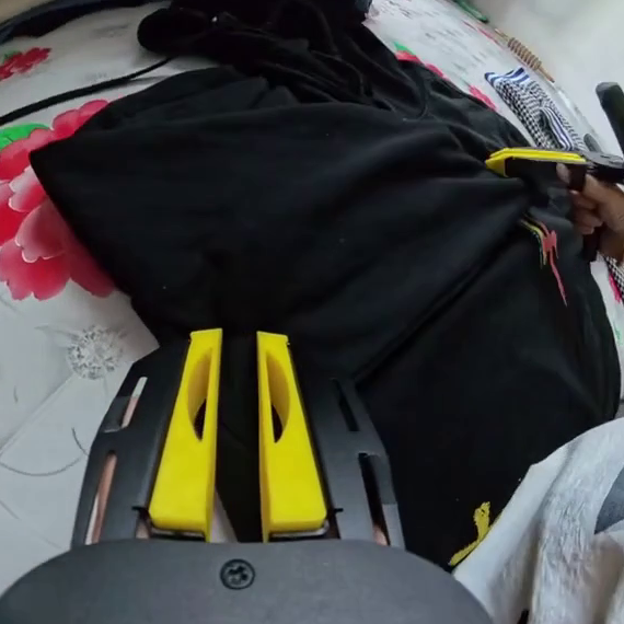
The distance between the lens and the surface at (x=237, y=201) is 22 cm.
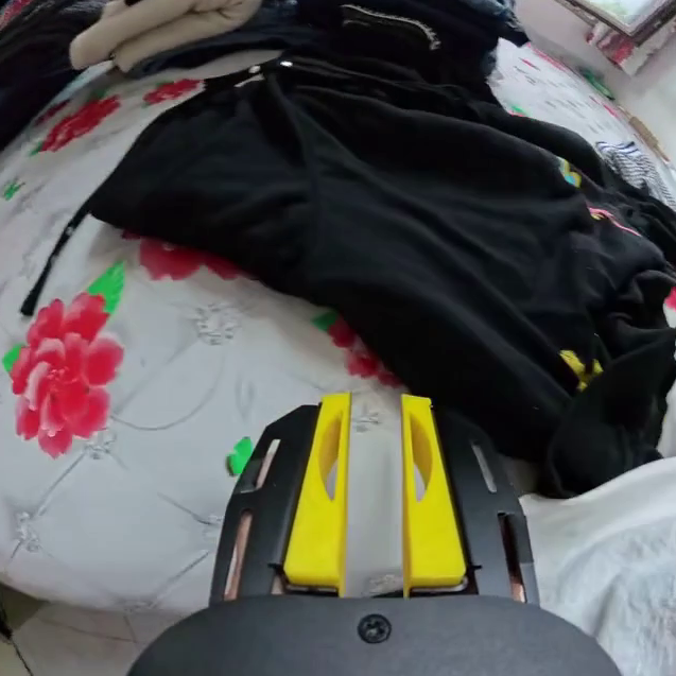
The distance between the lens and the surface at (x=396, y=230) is 26 cm.
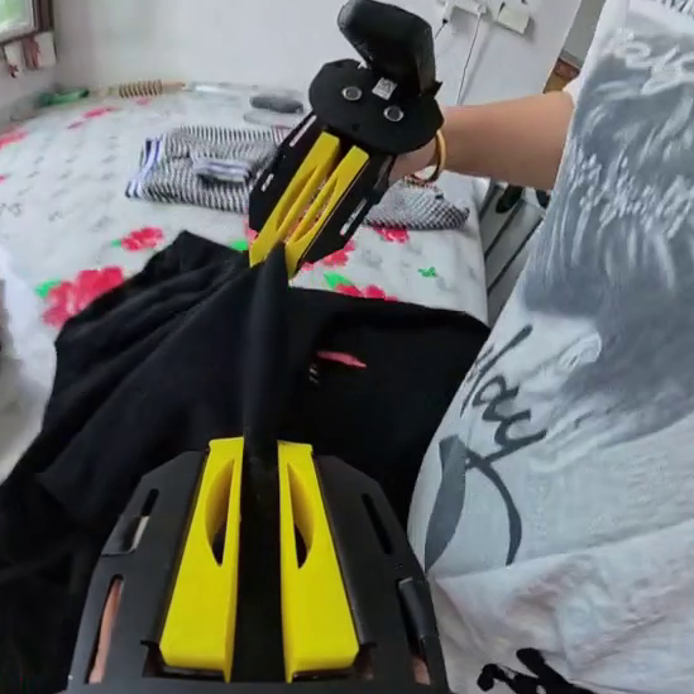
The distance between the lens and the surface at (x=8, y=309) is 48 cm.
